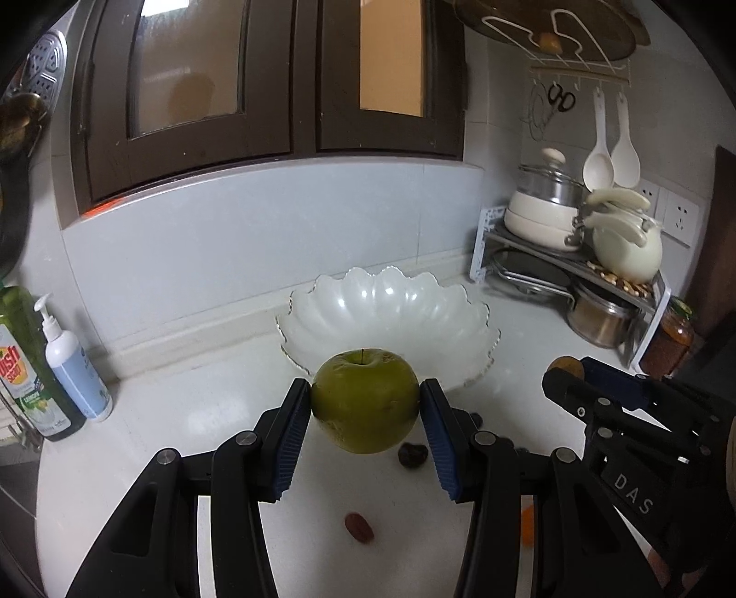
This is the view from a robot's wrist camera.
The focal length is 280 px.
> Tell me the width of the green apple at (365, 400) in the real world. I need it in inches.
1.7
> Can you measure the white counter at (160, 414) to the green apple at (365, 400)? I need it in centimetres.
33.8
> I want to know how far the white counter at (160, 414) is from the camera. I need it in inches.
11.1
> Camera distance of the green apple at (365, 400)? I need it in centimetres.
10.2
